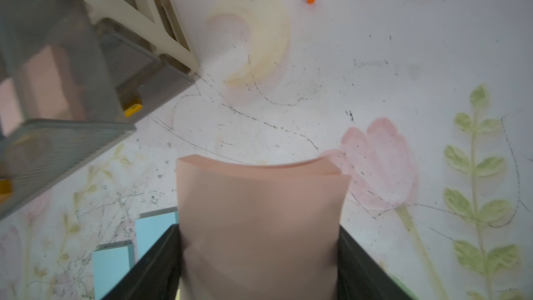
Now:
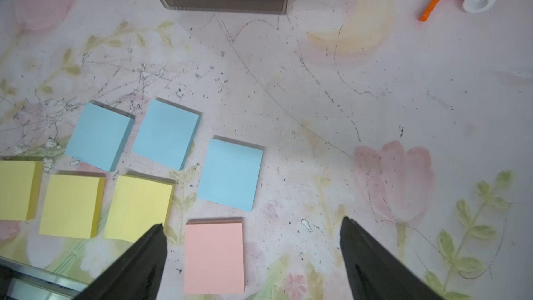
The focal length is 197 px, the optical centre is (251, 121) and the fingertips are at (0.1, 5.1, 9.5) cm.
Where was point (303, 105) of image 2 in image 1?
[252, 147]
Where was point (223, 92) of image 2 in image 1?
[185, 177]
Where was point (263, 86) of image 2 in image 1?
[212, 151]
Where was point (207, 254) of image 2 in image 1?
out of view
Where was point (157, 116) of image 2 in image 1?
[145, 232]
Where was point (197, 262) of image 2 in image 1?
out of view
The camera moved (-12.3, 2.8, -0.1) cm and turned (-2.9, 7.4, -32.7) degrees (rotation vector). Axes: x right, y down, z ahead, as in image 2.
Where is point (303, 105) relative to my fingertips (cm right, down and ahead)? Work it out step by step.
Same point in image 1: (252, 147)
Lens distortion: small
Corrected for the turn = (252, 147) rotated by (2.9, -7.4, 32.7) degrees = (216, 127)
Disparity in x = 216 − 303 = -87 px
Pixels from centre = 216 − 251 = -35 px
Depth = (focal length × move right − pixels from centre × move ahead) ÷ disparity = (197 × (-12.3) − (-35) × (-0.1)) ÷ (-87) = (-2423.1 − 3.5) ÷ (-87) = -2426.6 ÷ (-87) = 27.9 cm
Right of the camera = (x − centre x) × depth ÷ focal length = (303 − 251) × 27.9 ÷ 197 = 7.4 cm
Down from the camera = (y − centre y) × depth ÷ focal length = (105 − 121) × 27.9 ÷ 197 = -2.3 cm
From the fingertips = (right, down, depth) − fingertips = (7.4, -2.3, 27.9) − (0.1, 5.1, 9.5) = (7.3, -7.4, 18.4) cm
Would the fingertips close on that exact spot? no
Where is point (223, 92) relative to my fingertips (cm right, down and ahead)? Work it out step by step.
Same point in image 1: (185, 177)
Lens distortion: small
Corrected for the turn = (185, 177) rotated by (2.9, -7.4, 32.7) degrees = (139, 116)
Disparity in x = 139 − 223 = -84 px
Pixels from centre = 139 − 251 = -112 px
Depth = (focal length × move right − pixels from centre × move ahead) ÷ disparity = (197 × (-12.3) − (-112) × (-0.1)) ÷ (-84) = (-2423.1 − 11.2) ÷ (-84) = -2434.3 ÷ (-84) = 29.0 cm
Right of the camera ≈ -4.1 cm
Down from the camera ≈ -4.0 cm
From the fingertips = (right, down, depth) − fingertips = (-4.1, -4.0, 29.0) − (0.1, 5.1, 9.5) = (-4.2, -9.1, 19.5) cm
Would the fingertips close on that exact spot? no
